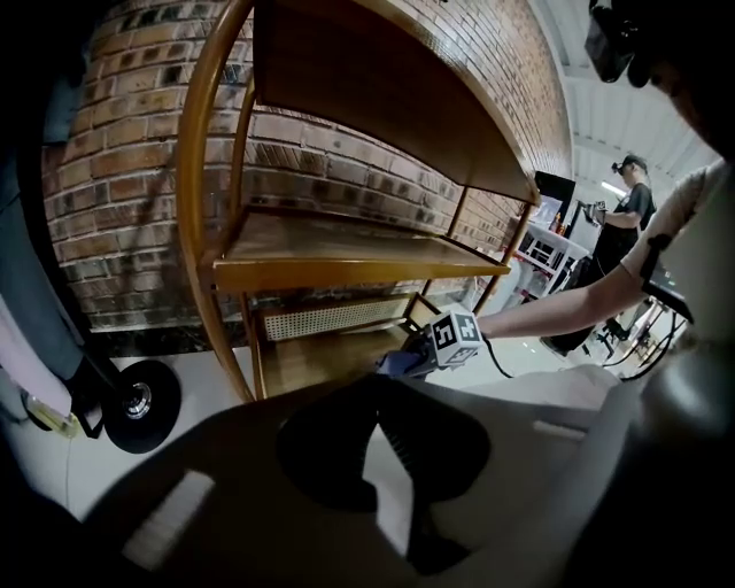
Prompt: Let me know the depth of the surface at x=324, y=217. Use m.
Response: Roughly 0.380 m.

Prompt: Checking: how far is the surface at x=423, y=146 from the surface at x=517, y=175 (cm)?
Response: Roughly 20.3 cm.

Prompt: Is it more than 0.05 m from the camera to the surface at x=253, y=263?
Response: Yes.

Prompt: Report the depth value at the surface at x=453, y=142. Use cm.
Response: Roughly 23.6 cm.

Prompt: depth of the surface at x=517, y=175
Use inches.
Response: Roughly 9.3 in.

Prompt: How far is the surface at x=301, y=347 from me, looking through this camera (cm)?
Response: Roughly 52.1 cm.

